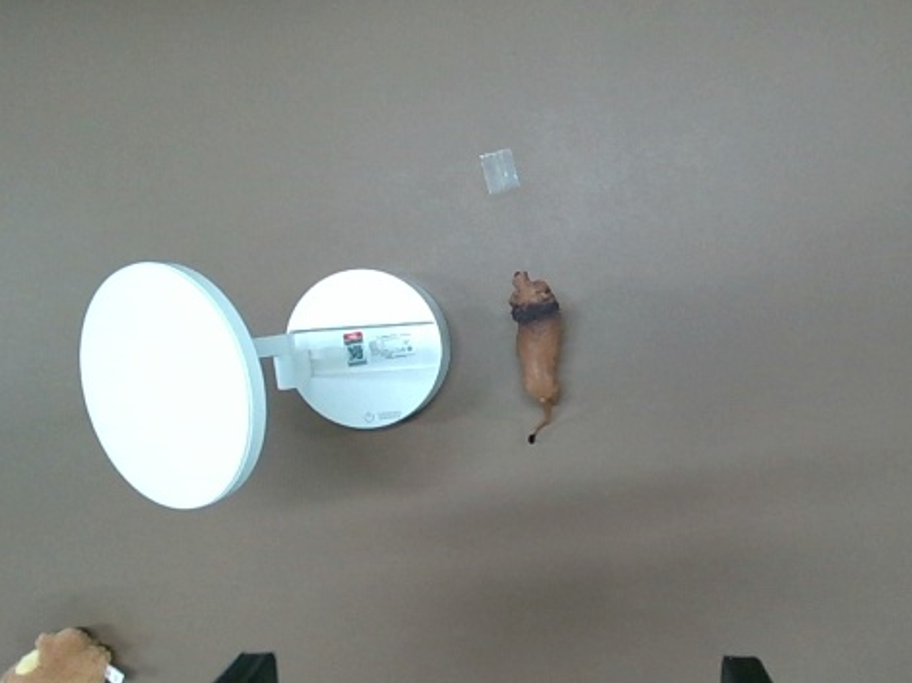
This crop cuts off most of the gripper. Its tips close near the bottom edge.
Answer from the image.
<question>move needed by the fingertips to reach the white round-based stand @ column 175, row 394, gripper frame
[a] 16.4cm left, then 4.3cm up, then 18.8cm forward [b] 16.4cm left, then 4.3cm down, then 18.8cm forward [c] 16.4cm right, then 4.3cm up, then 18.8cm forward [d] 16.4cm right, then 4.3cm down, then 18.8cm forward</question>
<answer>[a]</answer>
